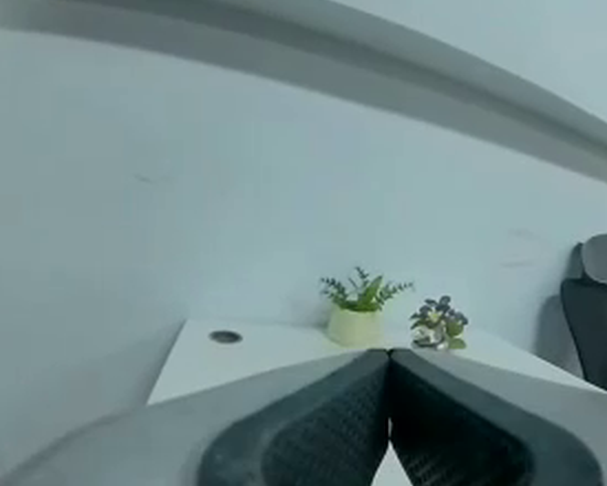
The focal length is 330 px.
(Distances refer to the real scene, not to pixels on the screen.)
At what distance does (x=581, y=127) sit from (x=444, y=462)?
127.3cm

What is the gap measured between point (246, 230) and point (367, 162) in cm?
33.6

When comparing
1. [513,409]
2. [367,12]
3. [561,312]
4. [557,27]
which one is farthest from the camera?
[561,312]

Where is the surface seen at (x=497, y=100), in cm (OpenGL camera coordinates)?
(58.4, 43.2, -83.8)

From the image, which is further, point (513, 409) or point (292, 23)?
point (292, 23)

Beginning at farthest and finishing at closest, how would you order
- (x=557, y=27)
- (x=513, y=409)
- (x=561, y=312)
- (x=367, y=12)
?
(x=561, y=312)
(x=557, y=27)
(x=367, y=12)
(x=513, y=409)

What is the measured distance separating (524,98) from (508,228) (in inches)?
16.29

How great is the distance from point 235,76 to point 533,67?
78.6cm

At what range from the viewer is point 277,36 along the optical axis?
2.362ft

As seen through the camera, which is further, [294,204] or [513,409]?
[294,204]

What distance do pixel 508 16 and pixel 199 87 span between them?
0.823m

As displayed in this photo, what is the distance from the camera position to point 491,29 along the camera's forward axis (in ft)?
2.108

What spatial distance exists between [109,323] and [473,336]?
90.6 cm

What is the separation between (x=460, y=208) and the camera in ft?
2.831

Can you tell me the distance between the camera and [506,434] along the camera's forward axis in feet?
0.196

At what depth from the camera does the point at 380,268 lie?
84.5 cm

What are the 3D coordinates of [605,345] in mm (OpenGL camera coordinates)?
(945, -381, -797)

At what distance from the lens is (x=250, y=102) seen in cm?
73.7

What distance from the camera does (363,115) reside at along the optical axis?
2.564 ft

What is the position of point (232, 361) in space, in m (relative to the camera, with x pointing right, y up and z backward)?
(-0.128, -0.208, -0.599)

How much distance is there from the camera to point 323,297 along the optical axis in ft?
2.723

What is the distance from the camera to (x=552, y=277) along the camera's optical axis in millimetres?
963

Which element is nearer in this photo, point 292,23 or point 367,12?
point 367,12
